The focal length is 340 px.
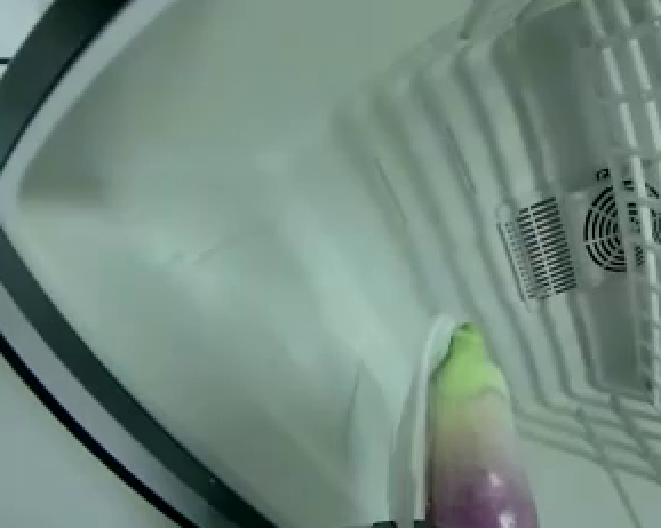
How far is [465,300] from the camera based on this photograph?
0.964 feet

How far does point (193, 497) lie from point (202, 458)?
5.6 centimetres

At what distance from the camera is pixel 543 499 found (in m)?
0.219

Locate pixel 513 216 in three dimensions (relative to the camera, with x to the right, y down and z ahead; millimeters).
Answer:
(146, -45, 262)

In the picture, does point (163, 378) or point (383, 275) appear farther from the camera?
point (383, 275)

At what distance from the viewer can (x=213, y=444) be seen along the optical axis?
12.5 centimetres

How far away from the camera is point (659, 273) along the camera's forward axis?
0.193m

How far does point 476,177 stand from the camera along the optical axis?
260 millimetres

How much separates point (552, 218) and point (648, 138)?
105 mm

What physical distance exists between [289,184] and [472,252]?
0.159 meters

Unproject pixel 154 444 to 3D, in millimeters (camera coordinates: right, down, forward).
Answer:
(-76, 70, 126)

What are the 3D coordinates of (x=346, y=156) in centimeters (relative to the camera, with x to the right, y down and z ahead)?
(1.1, -8.4, 27.6)

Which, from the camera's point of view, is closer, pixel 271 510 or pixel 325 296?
pixel 271 510

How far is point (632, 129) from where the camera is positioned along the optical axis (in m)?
0.173

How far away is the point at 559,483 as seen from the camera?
223 mm

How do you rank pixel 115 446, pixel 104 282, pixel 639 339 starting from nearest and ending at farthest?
pixel 104 282 → pixel 115 446 → pixel 639 339

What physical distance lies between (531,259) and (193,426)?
27.8 centimetres

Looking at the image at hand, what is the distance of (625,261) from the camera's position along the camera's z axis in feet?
0.776

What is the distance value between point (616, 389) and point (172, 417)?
0.396 m

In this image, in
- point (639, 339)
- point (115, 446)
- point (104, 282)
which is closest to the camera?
point (104, 282)

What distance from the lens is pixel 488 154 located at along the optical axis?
25.3cm

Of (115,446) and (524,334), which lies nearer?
(115,446)

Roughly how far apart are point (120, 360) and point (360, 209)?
0.215 meters
